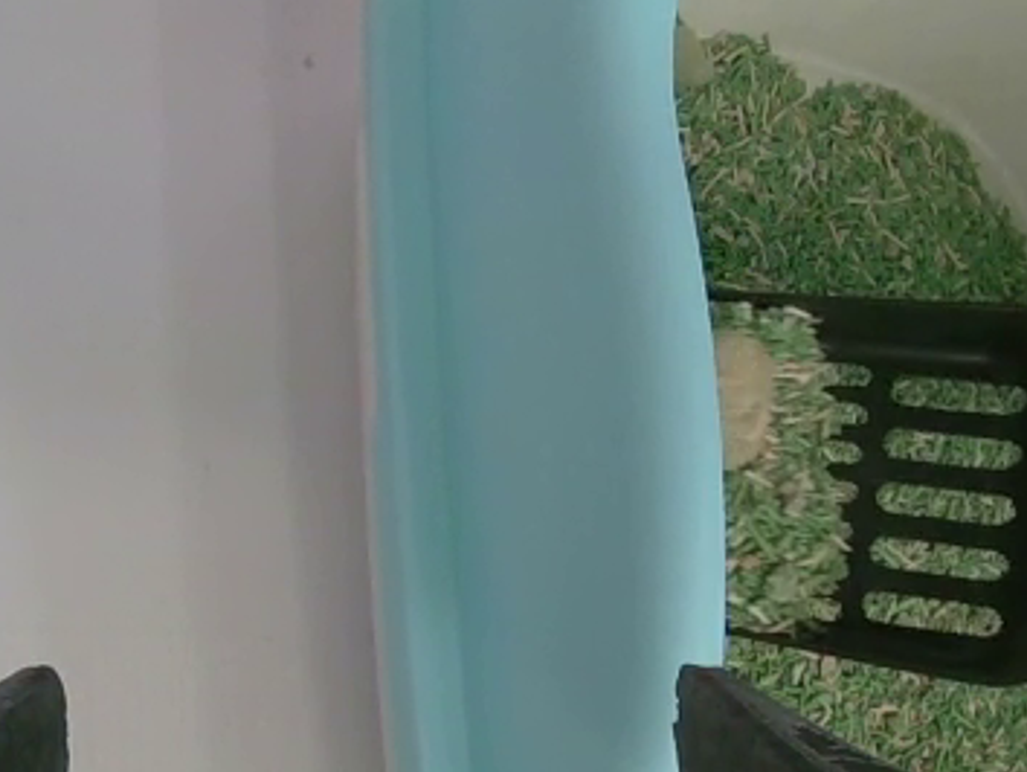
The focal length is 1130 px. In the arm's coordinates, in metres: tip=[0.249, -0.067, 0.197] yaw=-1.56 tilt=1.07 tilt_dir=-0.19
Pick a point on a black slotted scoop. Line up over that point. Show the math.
Black slotted scoop: at (1005, 538)
Spot straight below the gripper: (151, 719)
Error right in the picture ≈ 0.192 m
Error up in the picture ≈ 0.042 m
Picture right, in the arm's axes = (cos(yaw), sin(yaw)) = (cos(-1.56), sin(-1.56)) = (0.011, -1.000)
Picture up, in the arm's axes = (-sin(yaw), cos(yaw)) = (1.000, 0.011)
Move = error right × picture right + error up × picture up = 0.192 × (0.011, -1.000) + 0.042 × (1.000, 0.011) = (0.044, -0.192) m
New position = tip + move = (0.249, -0.067) + (0.044, -0.192) = (0.293, -0.259) m
Distance to move = √(0.044² + (-0.192)²) = 0.197 m
Already lined up (within 0.02 m)? 0.197 ≥ 0.02, so no
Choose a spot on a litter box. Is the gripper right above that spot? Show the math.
Litter box: at (541, 422)
Spot straight below the gripper: (151, 719)
Error right in the picture ≈ 0.057 m
Error up in the picture ≈ 0.057 m
Picture right, in the arm's axes = (cos(yaw), sin(yaw)) = (cos(-1.56), sin(-1.56)) = (0.011, -1.000)
Picture up, in the arm's axes = (-sin(yaw), cos(yaw)) = (1.000, 0.011)
Move = error right × picture right + error up × picture up = 0.057 × (0.011, -1.000) + 0.057 × (1.000, 0.011) = (0.058, -0.056) m
New position = tip + move = (0.249, -0.067) + (0.058, -0.056) = (0.307, -0.123) m
Distance to move = √(0.058² + (-0.056)²) = 0.081 m
Lined up (within 0.02 m)? 0.081 ≥ 0.02, so no
